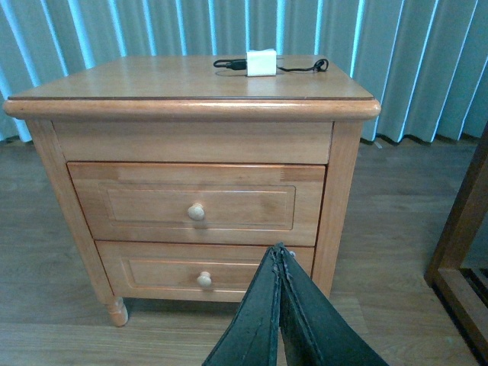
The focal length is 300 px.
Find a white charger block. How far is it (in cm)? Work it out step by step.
Location: (261, 61)
Opposite edges: (247, 62), (275, 62)
Apparent size = 275 - 247 = 28 px
True size ≈ 4.5 cm
Distance = focal length * true size / apparent size = 300 * 4.5 / 28 = 48.2 cm
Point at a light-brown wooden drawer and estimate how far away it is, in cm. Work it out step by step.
Location: (258, 205)
Opposite edges: (80, 202), (320, 206)
Apparent size = sqrt((320 - 80)^2 + (206 - 202)^2) = 240 px
True size ≈ 36.1 cm
Distance = focal length * true size / apparent size = 300 * 36.1 / 240 = 45.1 cm
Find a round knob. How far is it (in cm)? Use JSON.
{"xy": [195, 211], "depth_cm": 44.4}
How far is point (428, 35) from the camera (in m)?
1.287
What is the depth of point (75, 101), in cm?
38.0
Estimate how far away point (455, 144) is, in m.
1.456
